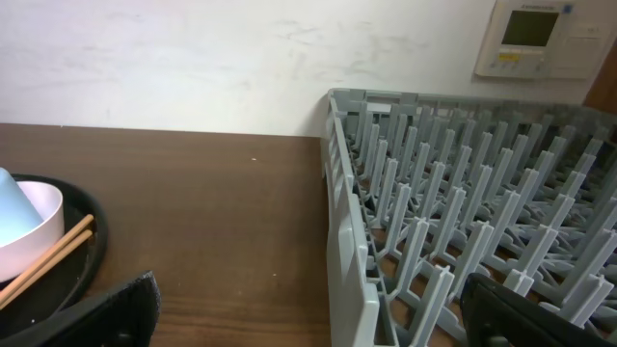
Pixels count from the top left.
Would cropping away the left half of this picture keep the light-blue cup located at (20,218) in view?
=> no
Taking leftward in the camera view as positive, is the sideways position of the light-blue cup located at (20,218) minus that of the gripper negative or positive?
=> positive
If you counted objects on each side of the photo's vertical midline, which side's count, right or left, would include the pinkish-white bowl located at (24,249)?
=> left
